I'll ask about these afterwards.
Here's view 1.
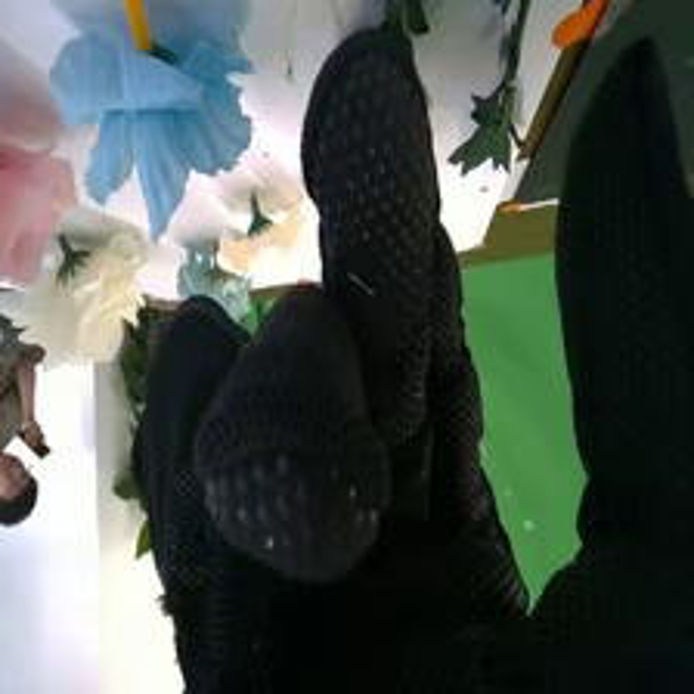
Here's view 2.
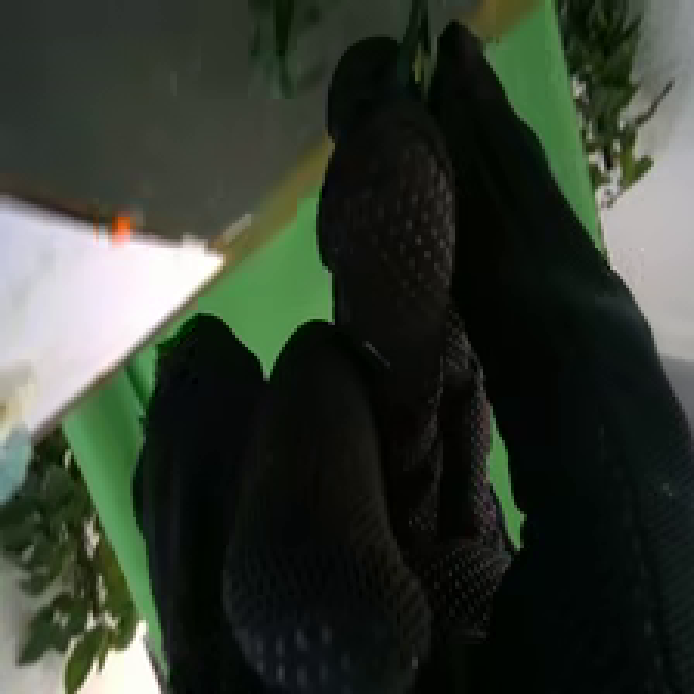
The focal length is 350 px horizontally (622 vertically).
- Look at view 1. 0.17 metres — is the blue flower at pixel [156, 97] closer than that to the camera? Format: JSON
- {"value": true}
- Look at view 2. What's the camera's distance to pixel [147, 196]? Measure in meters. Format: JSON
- {"value_m": 0.17}
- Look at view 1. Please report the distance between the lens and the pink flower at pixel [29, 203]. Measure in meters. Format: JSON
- {"value_m": 0.11}
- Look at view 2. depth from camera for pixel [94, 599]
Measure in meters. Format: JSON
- {"value_m": 2.46}
